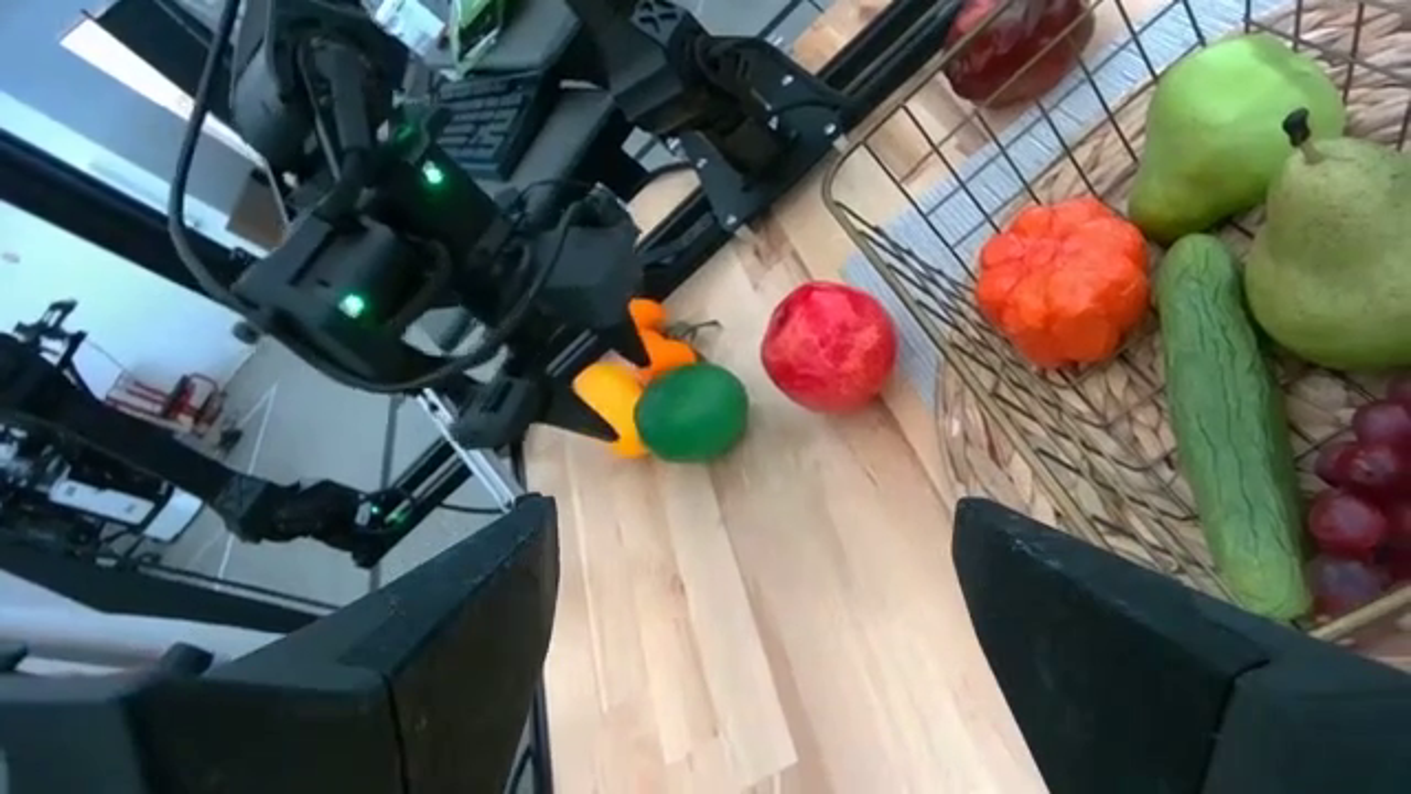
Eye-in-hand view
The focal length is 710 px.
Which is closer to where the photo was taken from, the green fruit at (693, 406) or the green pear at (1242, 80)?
The green pear
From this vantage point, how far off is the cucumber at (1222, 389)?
Approximately 28.0 cm
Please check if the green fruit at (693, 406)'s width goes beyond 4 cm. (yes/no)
Yes
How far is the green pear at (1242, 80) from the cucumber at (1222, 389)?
Approximately 13.3 cm
